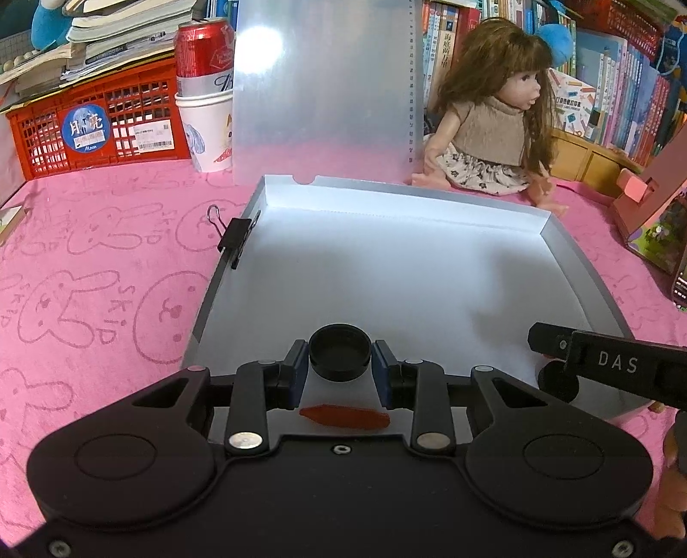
nearer item, the open grey box located at x=429, y=274 vs the red basket located at x=98, y=124 = open grey box
the point at x=433, y=314 depth (from camera) (millimetres) = 215
the translucent lid located at x=322, y=86 depth (millimetres) = 325
straight-line distance the translucent lid located at x=322, y=86 to the doll located at x=489, y=120 (millimetres) = 204
the point at x=113, y=237 depth value (millimetres) = 249
the round black cap located at x=340, y=352/the paper cup located at x=206, y=132 closer to camera = round black cap
